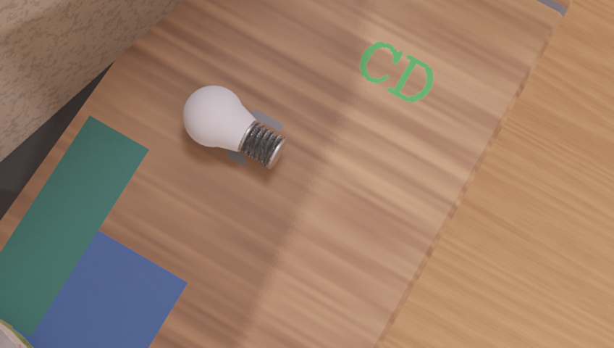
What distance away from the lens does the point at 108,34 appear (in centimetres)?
34.4

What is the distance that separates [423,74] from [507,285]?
0.85 m

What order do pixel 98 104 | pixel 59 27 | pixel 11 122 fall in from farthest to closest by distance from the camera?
1. pixel 98 104
2. pixel 11 122
3. pixel 59 27

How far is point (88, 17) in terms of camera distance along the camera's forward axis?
32.4cm

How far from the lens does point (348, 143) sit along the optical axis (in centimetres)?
35.7

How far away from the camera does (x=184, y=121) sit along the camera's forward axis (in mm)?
345

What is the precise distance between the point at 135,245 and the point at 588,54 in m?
0.99

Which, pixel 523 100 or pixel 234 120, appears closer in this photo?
pixel 234 120

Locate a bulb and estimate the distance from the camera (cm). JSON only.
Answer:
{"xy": [229, 125], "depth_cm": 34.1}

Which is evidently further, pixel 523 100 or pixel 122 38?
pixel 523 100

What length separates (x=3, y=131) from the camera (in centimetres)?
33.9

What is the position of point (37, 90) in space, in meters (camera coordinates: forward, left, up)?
(0.335, 0.085, 0.026)

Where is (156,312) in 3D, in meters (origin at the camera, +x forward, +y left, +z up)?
(0.344, 0.049, -0.044)

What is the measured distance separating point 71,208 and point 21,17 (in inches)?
3.16

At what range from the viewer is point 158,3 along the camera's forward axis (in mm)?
356

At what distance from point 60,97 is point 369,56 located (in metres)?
0.10

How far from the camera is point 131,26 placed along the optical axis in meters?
0.35

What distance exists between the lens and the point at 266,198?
1.158 ft
